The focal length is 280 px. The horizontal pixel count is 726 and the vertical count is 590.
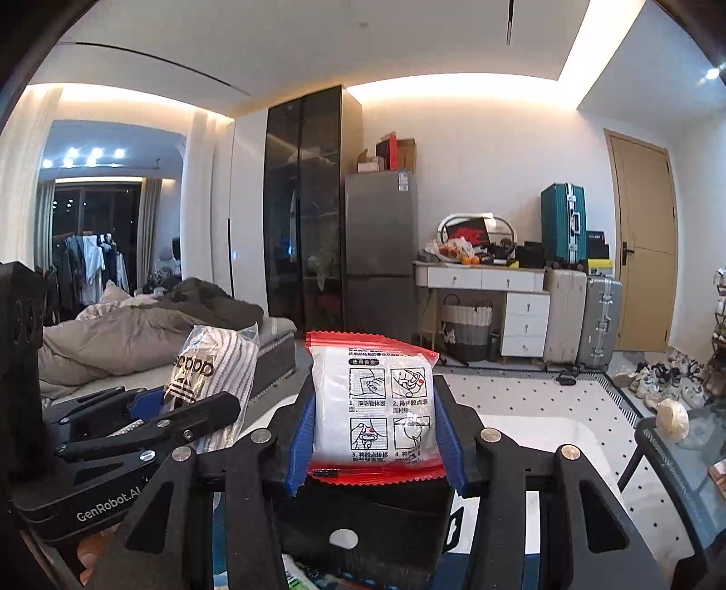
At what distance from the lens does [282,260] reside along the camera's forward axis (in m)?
2.329

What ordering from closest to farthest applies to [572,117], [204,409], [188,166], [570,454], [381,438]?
1. [570,454]
2. [381,438]
3. [204,409]
4. [572,117]
5. [188,166]

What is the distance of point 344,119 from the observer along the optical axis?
187.4 centimetres

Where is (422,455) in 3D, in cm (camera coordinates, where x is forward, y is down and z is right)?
(9.7, 5.5, 1.8)

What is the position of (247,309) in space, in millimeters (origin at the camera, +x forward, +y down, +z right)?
(1135, -21, -559)

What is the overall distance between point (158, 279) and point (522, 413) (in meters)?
3.701

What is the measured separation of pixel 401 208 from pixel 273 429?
1.908 meters

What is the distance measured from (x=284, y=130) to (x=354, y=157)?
735 mm

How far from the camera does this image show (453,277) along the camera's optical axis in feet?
6.116

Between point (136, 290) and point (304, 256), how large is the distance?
282.2 centimetres

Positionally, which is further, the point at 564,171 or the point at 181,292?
the point at 564,171

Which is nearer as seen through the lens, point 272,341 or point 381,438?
point 381,438

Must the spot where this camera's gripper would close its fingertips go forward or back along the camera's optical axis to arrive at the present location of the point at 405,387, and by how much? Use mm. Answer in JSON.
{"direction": "back", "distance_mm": 21}

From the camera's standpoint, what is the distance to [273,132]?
2.076 metres

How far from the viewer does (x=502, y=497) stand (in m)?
0.052

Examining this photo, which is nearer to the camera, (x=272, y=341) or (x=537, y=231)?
(x=272, y=341)

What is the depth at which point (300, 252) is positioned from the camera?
2.248 m

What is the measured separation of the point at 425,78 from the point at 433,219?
139.4 cm

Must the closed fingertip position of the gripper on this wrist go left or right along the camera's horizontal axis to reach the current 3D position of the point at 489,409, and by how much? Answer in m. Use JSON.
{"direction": "right", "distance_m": 0.627}

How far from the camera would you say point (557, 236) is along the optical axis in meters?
1.593

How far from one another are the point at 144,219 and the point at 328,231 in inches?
126.99

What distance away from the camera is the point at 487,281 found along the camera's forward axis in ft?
5.914

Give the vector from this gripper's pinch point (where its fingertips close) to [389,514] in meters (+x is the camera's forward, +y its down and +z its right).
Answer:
(0.120, 0.184, 0.014)

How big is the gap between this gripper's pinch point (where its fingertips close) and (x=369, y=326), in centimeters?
195.7

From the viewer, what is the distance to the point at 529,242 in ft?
5.706

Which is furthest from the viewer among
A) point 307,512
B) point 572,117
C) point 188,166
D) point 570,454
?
point 188,166

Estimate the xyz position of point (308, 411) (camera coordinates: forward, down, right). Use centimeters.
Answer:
(9.2, 3.4, -2.3)
